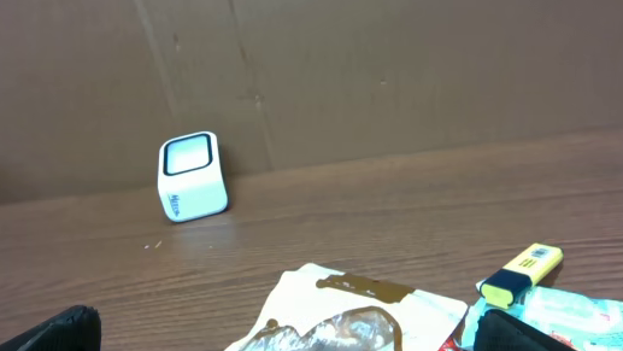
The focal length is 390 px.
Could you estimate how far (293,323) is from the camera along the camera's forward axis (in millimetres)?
302

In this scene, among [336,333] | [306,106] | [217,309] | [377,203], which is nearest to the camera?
[336,333]

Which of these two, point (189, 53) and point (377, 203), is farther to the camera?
point (189, 53)

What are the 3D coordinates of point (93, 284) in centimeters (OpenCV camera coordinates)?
(-25.9, 12.9, 44.5)

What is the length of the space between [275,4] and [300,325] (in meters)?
0.430

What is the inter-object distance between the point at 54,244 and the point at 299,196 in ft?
1.219

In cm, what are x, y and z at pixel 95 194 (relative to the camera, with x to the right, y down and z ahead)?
(-40.6, 3.6, 71.2)

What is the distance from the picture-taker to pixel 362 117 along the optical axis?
0.601m

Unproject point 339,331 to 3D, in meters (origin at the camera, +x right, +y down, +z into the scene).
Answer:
(0.020, 0.114, 0.285)

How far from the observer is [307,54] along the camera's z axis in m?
0.569

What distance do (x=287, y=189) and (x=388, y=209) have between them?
0.536 feet

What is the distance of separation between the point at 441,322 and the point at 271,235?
0.763 ft

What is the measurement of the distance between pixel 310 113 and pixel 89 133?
0.397 metres

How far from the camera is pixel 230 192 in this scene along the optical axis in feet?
2.000

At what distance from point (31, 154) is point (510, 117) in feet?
2.713

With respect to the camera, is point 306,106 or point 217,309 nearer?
point 217,309

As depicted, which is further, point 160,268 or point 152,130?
point 152,130

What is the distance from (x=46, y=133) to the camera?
684mm

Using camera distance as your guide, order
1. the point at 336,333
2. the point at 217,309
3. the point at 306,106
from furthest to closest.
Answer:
the point at 306,106
the point at 217,309
the point at 336,333

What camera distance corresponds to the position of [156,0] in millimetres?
556

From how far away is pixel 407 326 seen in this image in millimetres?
284

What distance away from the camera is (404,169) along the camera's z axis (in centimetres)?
56.9

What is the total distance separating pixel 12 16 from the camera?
1.941ft
